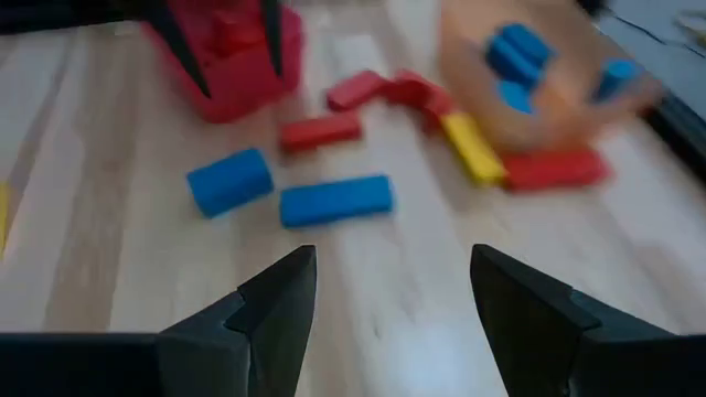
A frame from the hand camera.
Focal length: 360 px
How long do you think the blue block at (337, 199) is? 9.0 centimeters
